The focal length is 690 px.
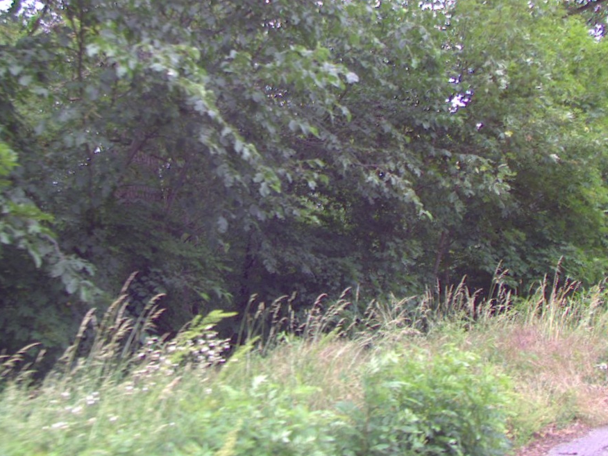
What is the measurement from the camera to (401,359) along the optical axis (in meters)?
7.18

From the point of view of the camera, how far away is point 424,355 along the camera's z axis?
690 centimetres

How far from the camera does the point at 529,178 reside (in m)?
14.7

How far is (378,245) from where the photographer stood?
37.3 ft

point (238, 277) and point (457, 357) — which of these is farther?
point (238, 277)

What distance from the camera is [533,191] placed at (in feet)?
49.1

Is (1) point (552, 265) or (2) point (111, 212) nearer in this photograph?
(2) point (111, 212)

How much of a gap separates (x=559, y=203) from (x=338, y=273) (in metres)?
6.93

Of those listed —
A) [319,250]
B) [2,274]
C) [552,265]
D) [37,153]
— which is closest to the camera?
[2,274]

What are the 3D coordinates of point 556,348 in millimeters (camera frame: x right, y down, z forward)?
(2588, 1218, 7566)

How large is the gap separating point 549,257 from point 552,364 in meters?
6.81

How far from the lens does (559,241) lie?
14143 millimetres

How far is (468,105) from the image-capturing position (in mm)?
11022

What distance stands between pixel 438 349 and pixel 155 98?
12.1 ft

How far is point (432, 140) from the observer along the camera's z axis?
12009 millimetres

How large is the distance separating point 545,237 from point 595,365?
6973 mm

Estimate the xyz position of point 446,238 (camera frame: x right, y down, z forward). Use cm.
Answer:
(278, 22, 1425)

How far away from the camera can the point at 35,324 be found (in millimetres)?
5938

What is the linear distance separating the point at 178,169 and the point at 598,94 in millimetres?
9580

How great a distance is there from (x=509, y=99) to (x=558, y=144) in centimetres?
119

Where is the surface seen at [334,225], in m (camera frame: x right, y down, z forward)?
(0.60, -0.05, 14.88)

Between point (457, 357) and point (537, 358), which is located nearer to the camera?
point (457, 357)

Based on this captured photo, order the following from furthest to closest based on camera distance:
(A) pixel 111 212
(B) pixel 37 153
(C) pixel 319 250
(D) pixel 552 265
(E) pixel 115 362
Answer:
(D) pixel 552 265
(C) pixel 319 250
(E) pixel 115 362
(A) pixel 111 212
(B) pixel 37 153
